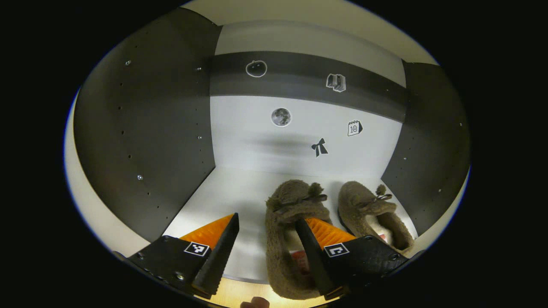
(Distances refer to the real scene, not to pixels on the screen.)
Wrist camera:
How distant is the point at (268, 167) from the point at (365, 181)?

Close to 28.5 centimeters.

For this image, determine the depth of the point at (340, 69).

Around 19.7 centimeters.

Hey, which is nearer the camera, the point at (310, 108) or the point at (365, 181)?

The point at (310, 108) is nearer the lens.

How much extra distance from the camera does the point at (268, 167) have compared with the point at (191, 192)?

That's about 10.7 centimeters.

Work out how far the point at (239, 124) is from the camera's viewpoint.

That's 28.6 centimeters.

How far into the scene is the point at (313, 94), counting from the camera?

Close to 23.8 centimeters.

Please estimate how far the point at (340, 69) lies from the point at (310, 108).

About 12.0 centimeters.

